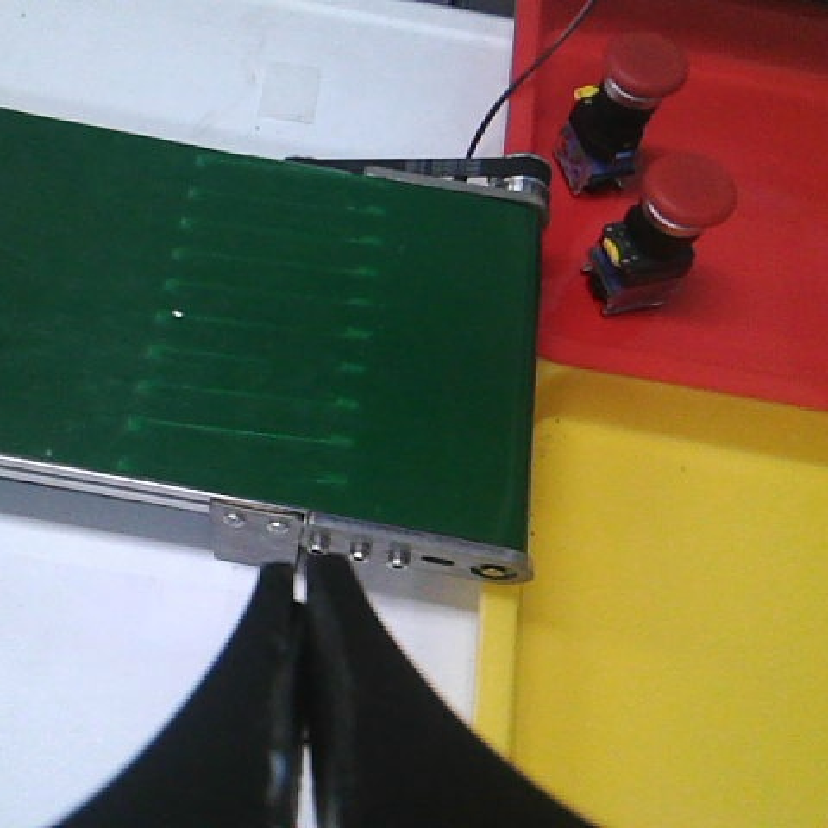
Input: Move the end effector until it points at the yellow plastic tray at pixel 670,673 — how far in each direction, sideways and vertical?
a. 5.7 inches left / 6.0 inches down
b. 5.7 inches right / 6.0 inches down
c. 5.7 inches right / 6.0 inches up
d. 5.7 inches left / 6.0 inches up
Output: b
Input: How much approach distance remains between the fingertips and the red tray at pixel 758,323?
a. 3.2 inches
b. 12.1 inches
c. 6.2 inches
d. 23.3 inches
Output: b
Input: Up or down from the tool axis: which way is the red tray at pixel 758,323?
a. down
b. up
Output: a
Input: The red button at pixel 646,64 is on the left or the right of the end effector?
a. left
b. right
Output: b
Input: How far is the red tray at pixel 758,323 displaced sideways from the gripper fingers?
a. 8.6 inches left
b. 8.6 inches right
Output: b
